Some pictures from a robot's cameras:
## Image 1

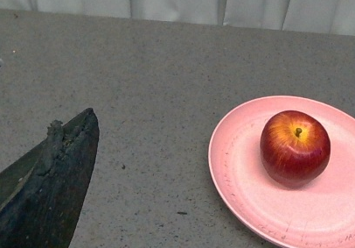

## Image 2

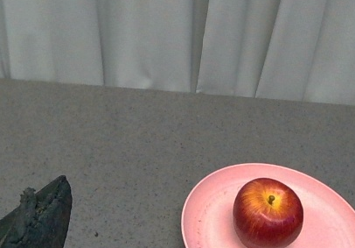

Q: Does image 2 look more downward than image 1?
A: no
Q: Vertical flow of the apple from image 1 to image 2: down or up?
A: down
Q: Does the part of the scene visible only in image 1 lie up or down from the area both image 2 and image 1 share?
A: down
